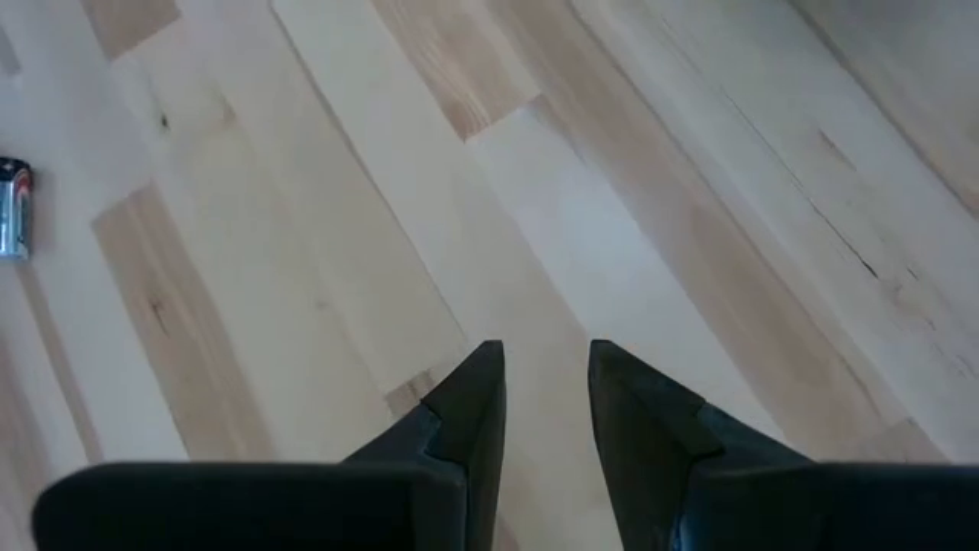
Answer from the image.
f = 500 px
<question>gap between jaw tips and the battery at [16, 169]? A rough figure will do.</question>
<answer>11 in</answer>
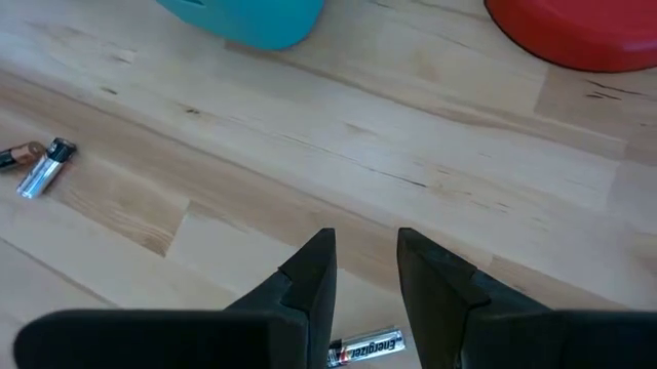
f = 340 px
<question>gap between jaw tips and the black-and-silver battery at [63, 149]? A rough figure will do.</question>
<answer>10 in</answer>
